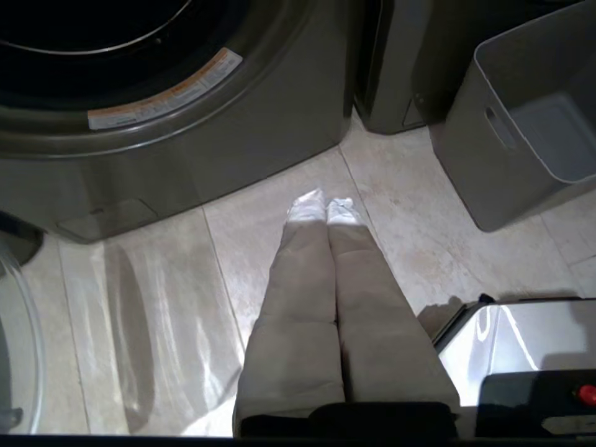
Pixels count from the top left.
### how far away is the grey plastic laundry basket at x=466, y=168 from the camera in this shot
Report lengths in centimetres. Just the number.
78.0

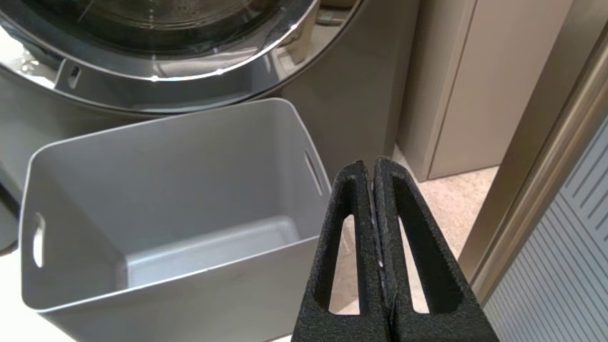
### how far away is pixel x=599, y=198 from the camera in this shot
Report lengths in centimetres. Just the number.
35.0

